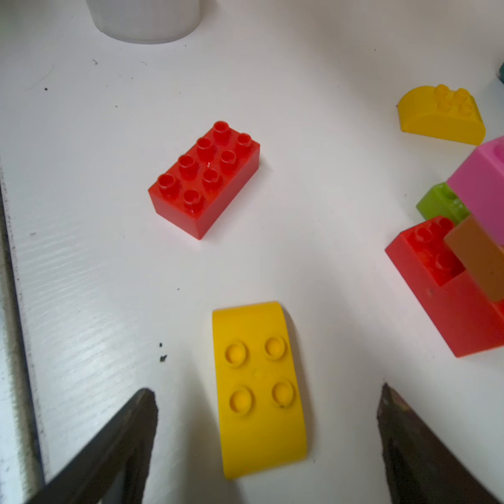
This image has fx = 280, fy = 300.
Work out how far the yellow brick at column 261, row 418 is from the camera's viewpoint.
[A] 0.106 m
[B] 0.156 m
A
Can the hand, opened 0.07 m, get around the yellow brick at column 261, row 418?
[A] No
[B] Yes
B
